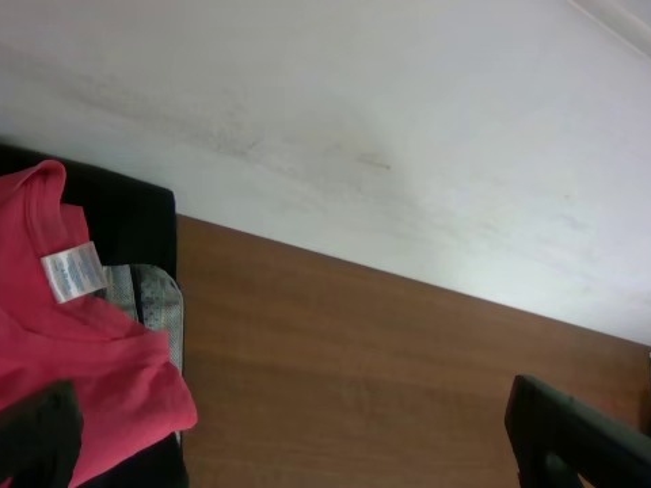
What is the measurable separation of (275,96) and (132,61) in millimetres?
112

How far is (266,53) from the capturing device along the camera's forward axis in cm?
32.2

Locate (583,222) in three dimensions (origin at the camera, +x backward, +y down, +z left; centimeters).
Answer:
(-52.9, -2.5, -30.0)

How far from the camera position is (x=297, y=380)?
1.535 ft

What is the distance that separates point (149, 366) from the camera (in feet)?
0.983

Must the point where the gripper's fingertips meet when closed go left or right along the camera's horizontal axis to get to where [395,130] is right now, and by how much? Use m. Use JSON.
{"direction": "right", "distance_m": 0.068}

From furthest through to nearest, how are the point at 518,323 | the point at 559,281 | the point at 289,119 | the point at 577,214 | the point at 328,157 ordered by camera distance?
the point at 518,323 > the point at 559,281 > the point at 577,214 > the point at 328,157 > the point at 289,119

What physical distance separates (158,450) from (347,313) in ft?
0.923

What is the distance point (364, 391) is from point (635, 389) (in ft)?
1.949

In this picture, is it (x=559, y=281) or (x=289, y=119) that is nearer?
(x=289, y=119)

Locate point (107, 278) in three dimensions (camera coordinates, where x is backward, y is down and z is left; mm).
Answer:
(-328, 27, 168)

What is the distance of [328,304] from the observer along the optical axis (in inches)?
21.19

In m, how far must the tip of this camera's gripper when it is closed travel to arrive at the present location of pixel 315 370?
0.405

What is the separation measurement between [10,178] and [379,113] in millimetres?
290

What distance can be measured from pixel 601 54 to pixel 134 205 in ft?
1.304

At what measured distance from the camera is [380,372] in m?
0.532

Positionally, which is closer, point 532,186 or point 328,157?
point 328,157

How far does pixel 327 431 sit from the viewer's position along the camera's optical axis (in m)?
0.458

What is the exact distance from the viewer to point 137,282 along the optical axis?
350 millimetres

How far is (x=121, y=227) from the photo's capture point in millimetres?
378

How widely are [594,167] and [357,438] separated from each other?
36.7cm

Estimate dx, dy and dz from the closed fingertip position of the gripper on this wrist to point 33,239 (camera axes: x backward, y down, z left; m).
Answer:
(-0.199, -0.037, 0.198)

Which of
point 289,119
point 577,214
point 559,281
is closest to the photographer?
point 289,119

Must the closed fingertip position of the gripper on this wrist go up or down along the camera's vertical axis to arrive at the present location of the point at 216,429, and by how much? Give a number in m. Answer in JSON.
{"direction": "down", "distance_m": 0.137}

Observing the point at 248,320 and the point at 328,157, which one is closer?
the point at 328,157

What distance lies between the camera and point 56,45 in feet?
1.002

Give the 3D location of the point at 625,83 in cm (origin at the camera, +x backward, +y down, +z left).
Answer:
(-36.1, -12.7, -23.7)
